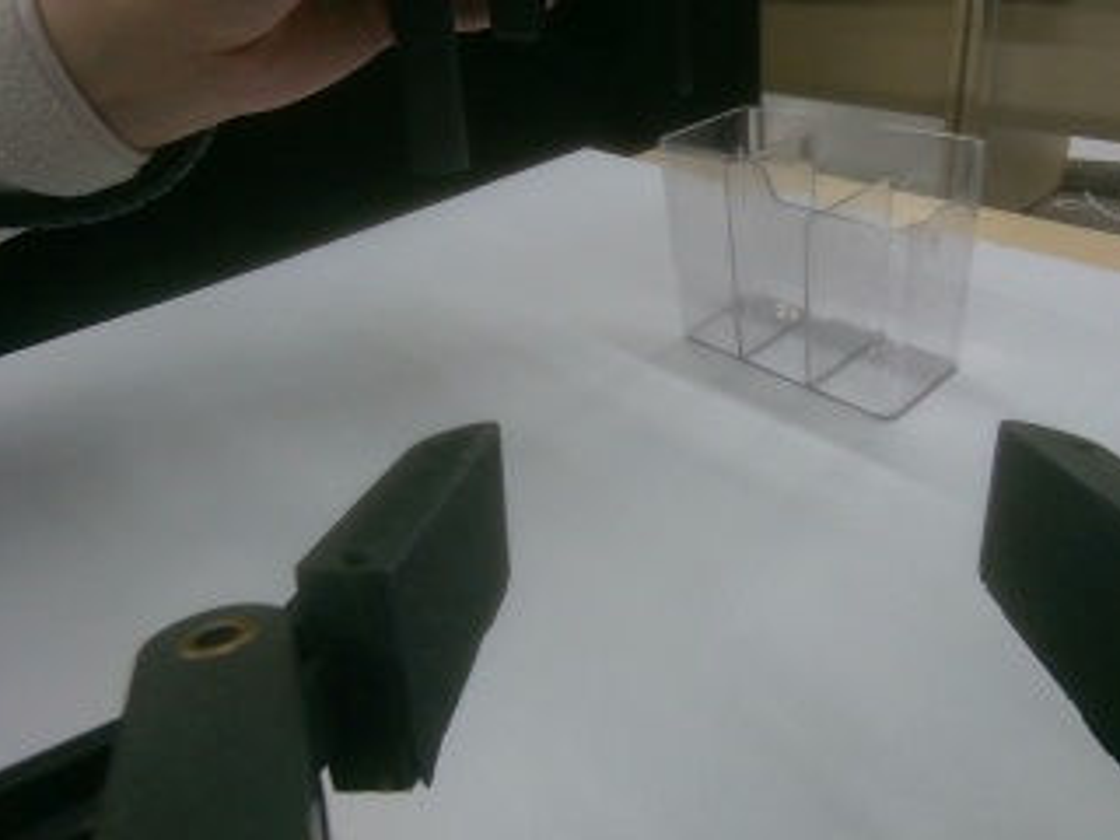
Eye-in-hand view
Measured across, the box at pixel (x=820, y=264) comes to 13.4 cm.
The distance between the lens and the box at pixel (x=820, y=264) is 30.1 cm.
